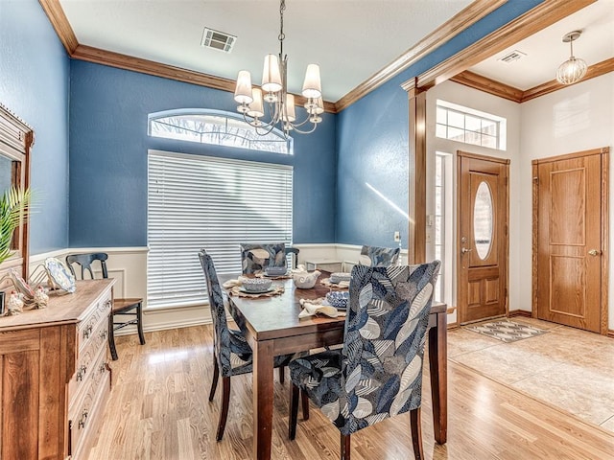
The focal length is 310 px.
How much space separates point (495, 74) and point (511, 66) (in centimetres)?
21

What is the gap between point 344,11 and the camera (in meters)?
2.63

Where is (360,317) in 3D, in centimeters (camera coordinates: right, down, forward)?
(21, 35, 124)

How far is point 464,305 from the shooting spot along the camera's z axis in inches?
153

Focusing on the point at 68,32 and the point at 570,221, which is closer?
the point at 68,32

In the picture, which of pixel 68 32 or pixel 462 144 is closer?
pixel 68 32

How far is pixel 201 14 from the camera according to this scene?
2.68 meters

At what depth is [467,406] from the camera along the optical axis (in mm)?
2111

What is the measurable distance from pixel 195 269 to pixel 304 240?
5.02 feet

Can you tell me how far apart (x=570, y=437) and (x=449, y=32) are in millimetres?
3141

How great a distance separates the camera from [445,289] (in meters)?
3.81

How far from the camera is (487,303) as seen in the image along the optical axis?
409 centimetres

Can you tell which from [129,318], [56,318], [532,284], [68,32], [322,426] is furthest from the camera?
[532,284]

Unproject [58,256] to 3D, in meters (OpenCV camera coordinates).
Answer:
(-2.28, 0.24, 2.84)

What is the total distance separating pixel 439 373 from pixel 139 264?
3.18 metres

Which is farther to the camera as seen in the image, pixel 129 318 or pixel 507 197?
pixel 507 197

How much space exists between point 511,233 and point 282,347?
4.22m

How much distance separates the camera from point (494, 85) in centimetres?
398

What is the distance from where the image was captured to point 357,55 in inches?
130

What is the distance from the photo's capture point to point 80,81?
323 cm

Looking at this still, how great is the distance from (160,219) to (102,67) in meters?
1.71

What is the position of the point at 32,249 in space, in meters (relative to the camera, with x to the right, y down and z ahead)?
(-2.00, 0.14, 2.26)

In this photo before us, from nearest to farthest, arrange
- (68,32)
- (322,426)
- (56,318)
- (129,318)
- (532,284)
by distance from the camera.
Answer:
(56,318), (322,426), (68,32), (129,318), (532,284)
